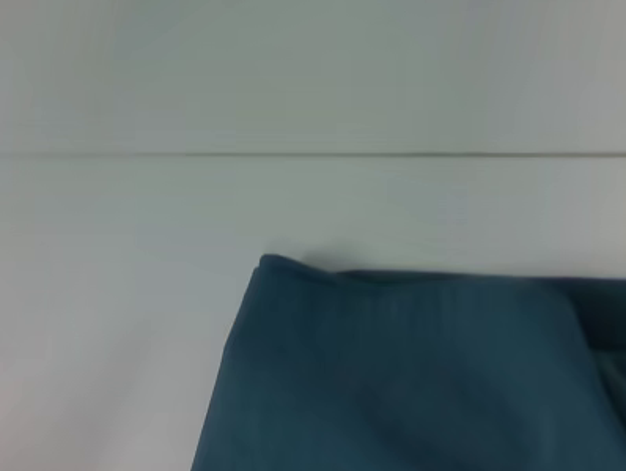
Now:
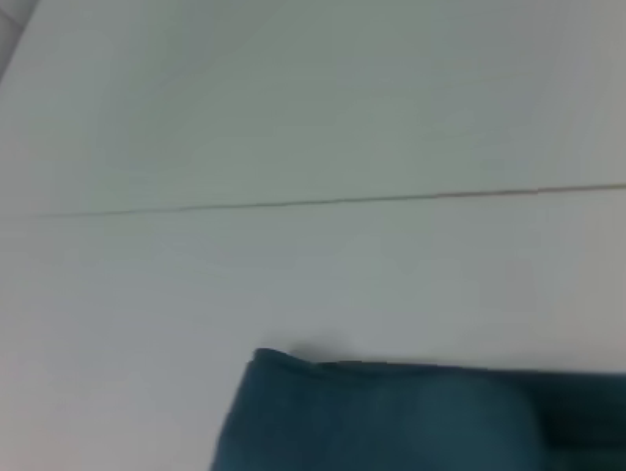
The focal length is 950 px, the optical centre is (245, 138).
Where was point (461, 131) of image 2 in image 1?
[429, 89]
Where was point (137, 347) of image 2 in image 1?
[84, 292]
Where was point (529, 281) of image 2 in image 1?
[489, 243]
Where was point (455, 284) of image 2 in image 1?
[414, 243]
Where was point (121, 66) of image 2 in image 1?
[79, 4]
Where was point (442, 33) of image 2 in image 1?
out of view
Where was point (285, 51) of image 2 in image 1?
out of view
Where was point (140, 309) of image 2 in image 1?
[89, 254]
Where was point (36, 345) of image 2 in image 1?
out of view
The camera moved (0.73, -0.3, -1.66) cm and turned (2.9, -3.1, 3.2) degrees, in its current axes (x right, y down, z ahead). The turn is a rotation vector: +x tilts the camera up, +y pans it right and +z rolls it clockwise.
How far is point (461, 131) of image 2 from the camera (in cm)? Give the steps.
Match in image 1: (429, 89)
Lens distortion: small
With the camera's turn undone = (429, 89) rotated by (-2.9, 3.1, -3.2) degrees = (481, 125)
Shift in x = 481 − 461 = 20 px
Pixels from centre = 481 − 245 = 236 px
Depth = (focal length × move right − pixels from centre × move ahead) / shift = (950 × 0.73 − 236 × (-1.66)) / 20 = (693.5 − (-391.76)) / 20 = 1085.26 / 20 = 54.3 cm
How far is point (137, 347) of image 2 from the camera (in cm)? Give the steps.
Match in image 1: (84, 292)
Lens distortion: small
With the camera's turn undone = (84, 292) rotated by (-2.9, 3.1, -3.2) degrees = (145, 348)
Shift in x = 145 − 137 = 8 px, too small to triangulate
Estimated depth ≈ 61.4 cm
